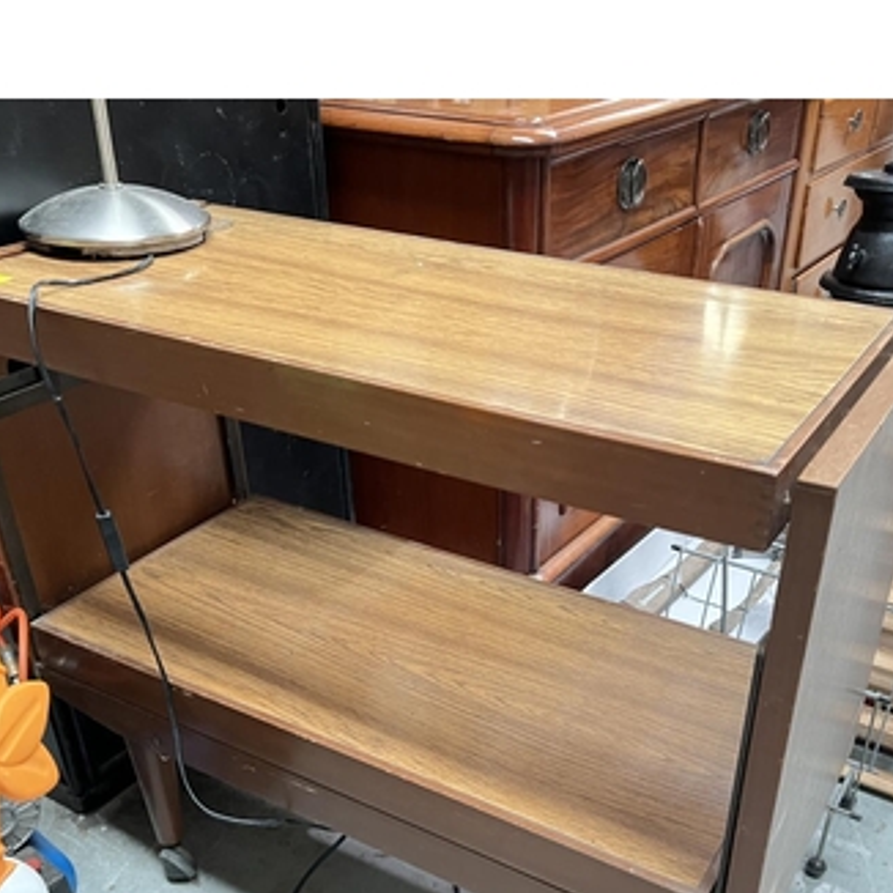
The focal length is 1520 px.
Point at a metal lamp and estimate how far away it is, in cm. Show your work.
Location: (113, 215)
Opposite edges: (28, 212), (209, 217)
Size in pixels = √((209 - 28)² + (217 - 212)²) = 181 px
Real size ≈ 21.4 cm
Distance from the camera = focal length · real size / size in pixels = 1520 · 21.4 / 181 = 179.7 cm
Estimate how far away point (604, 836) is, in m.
1.63
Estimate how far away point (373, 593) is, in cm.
205.5
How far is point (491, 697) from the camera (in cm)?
184.7
